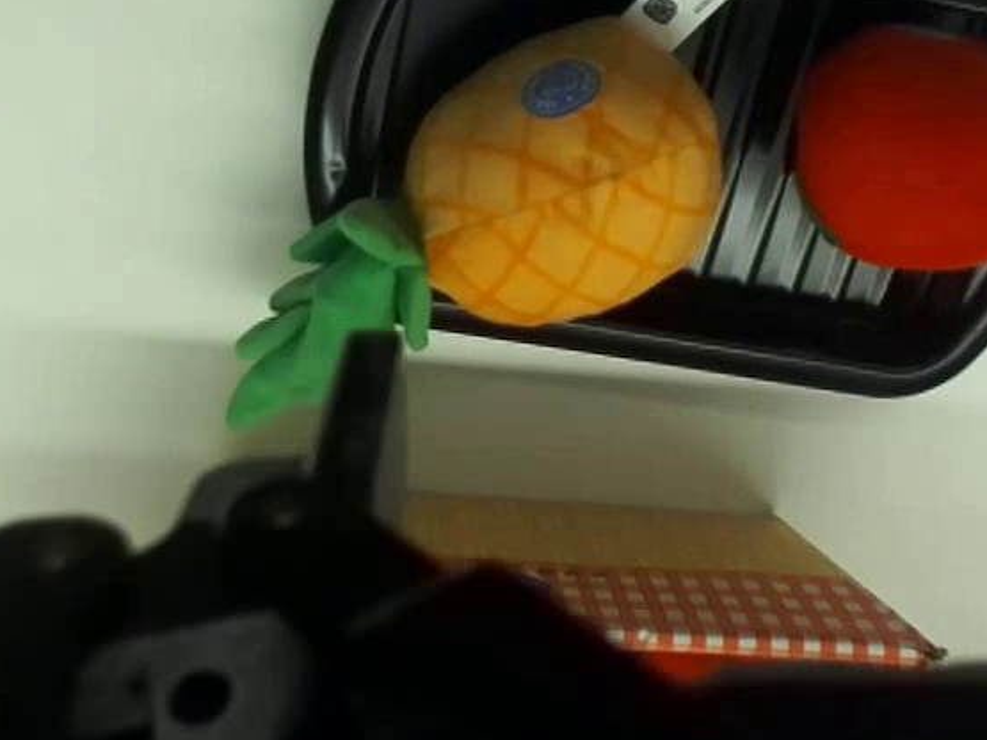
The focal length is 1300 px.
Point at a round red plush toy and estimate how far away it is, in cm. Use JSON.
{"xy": [929, 152], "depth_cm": 38.5}
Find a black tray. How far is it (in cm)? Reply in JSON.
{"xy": [884, 374], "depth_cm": 46.3}
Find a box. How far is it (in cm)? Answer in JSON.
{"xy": [706, 607], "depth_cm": 43.0}
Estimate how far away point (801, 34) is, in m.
0.437
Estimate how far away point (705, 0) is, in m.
0.401
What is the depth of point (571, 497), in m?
0.513
